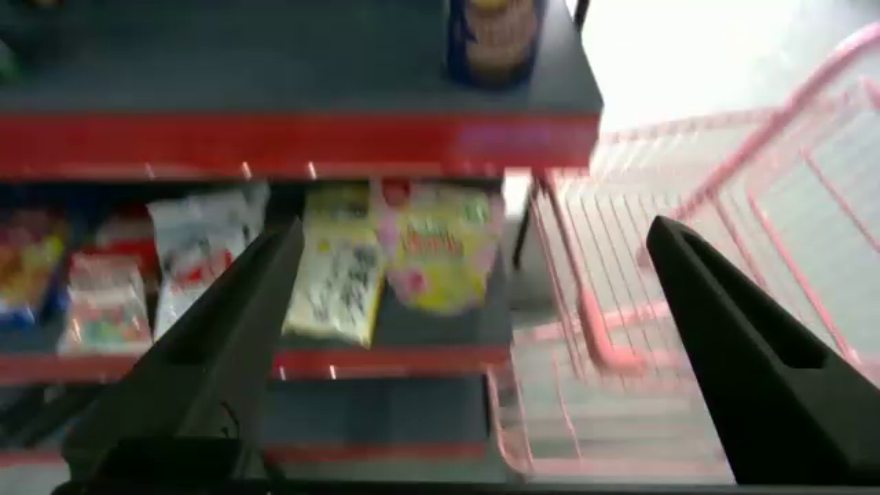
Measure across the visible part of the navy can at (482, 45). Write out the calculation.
Actual size ≈ 5.6 cm
Edges: (447, 45), (538, 45)
Size in pixels = 538 − 447 = 91 px
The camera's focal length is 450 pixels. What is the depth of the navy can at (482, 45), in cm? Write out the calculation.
Depth = focal length × actual size ÷ size in pixels = 450 × 5.6 ÷ 91 = 27.7 cm
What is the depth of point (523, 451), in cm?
99.3
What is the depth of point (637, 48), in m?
2.125
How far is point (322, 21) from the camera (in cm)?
35.8
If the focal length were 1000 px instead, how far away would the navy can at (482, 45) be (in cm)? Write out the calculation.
Depth = focal length × actual size ÷ size in pixels = 1000 × 5.6 ÷ 91 = 61.5 cm
